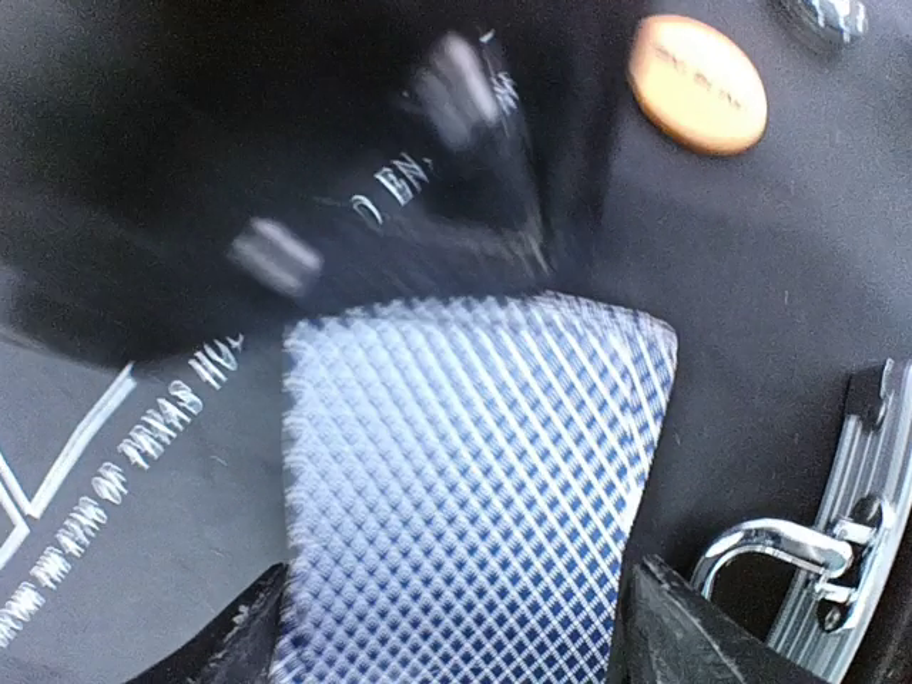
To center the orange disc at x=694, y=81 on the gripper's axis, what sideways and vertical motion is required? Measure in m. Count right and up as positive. [+0.071, +0.106]
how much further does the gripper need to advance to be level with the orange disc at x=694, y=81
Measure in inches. 3.2
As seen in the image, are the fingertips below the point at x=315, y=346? yes
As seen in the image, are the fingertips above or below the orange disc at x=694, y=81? below
